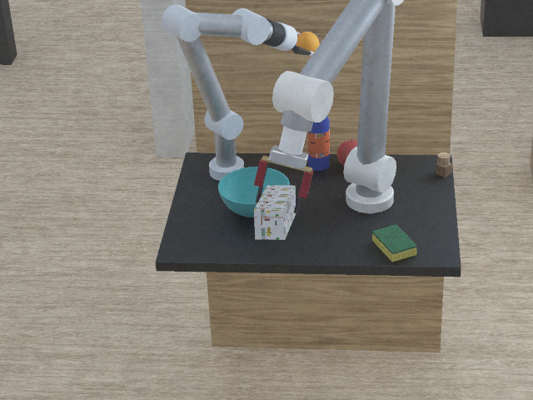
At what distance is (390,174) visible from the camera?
10.370ft

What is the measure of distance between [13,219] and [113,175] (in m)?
0.48

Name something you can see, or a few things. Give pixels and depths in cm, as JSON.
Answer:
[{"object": "sponge", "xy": [394, 242], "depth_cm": 300.7}, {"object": "bottle", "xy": [319, 145], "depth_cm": 332.6}]

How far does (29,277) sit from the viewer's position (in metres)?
4.54

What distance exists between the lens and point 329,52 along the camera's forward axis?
9.097 ft

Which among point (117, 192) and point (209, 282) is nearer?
point (209, 282)

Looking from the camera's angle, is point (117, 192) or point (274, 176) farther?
point (117, 192)

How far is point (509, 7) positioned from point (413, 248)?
3.35 meters

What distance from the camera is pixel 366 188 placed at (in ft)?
10.38

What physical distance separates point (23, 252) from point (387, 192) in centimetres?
195.0

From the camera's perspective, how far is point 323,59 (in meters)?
2.76

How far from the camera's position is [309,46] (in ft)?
10.93

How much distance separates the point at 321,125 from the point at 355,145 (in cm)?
11.4

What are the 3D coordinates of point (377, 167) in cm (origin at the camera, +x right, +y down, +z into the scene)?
(28.2, -8.3, 311.2)

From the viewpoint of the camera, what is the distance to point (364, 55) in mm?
3012

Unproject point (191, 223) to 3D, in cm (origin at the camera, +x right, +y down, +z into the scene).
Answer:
(-19.2, 6.1, 316.7)

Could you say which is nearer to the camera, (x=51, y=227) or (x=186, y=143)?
(x=51, y=227)

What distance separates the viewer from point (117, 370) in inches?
160.55
